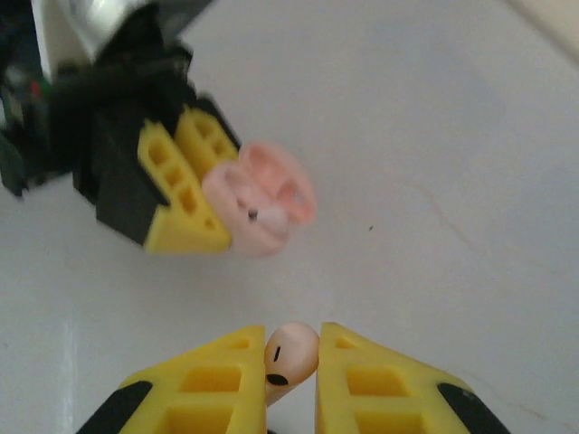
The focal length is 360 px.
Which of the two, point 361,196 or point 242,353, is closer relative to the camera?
point 242,353

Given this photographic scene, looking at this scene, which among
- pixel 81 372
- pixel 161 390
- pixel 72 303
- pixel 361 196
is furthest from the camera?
pixel 361 196

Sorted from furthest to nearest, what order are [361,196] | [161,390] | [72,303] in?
[361,196] → [72,303] → [161,390]

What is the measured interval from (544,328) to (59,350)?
342 mm

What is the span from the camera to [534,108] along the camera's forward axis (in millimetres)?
398

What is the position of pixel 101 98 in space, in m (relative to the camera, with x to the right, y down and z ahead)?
(-0.077, -0.050, 0.147)

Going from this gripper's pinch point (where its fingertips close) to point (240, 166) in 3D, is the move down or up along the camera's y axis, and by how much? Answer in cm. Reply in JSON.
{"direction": "up", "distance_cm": 5.7}

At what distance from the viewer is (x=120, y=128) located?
146 mm

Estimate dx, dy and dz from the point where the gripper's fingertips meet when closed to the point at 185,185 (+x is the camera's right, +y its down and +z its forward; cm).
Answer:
(-4.7, -4.8, 6.4)

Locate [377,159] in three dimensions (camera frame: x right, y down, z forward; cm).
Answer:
(8.6, -5.5, 34.0)

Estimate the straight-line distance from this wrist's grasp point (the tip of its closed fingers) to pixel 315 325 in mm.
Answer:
165

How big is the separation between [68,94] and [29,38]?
4.2 centimetres

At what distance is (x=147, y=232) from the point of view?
15.8 centimetres

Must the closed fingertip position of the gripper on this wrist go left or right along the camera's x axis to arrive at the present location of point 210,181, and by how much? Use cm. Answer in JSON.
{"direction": "left", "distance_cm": 3.6}

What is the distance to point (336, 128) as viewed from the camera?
360mm

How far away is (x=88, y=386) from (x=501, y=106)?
1.534 feet

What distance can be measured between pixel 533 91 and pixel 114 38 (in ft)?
1.527

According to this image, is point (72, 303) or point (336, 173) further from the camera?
point (336, 173)

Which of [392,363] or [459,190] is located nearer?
[392,363]

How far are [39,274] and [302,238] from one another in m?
0.199

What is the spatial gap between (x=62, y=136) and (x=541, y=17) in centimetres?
64.3

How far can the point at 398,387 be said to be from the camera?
0.226ft

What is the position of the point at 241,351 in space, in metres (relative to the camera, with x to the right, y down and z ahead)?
(-0.010, 0.029, 0.076)

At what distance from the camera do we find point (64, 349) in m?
0.233

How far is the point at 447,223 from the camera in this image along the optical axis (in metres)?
0.305

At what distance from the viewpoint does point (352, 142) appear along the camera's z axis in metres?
0.351

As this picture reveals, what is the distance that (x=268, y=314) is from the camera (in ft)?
0.833
